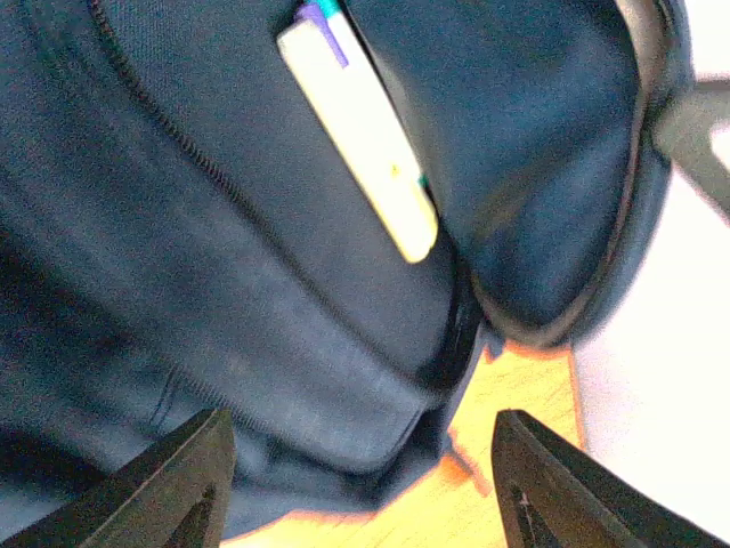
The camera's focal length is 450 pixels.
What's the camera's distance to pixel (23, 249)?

In camera coordinates, pixel (23, 249) has a depth of 10.5 cm.

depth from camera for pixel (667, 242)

Pixel (667, 242) is at a depth of 52.4 cm.

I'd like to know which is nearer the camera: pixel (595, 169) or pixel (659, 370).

Between pixel (595, 169) and pixel (659, 370), the one closer to the camera is pixel (595, 169).

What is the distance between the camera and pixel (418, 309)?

The distance from the camera to pixel (418, 309) is 22.3 cm.

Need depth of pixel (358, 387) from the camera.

As far as I can tell, pixel (358, 387) is 17.0 cm from the camera.

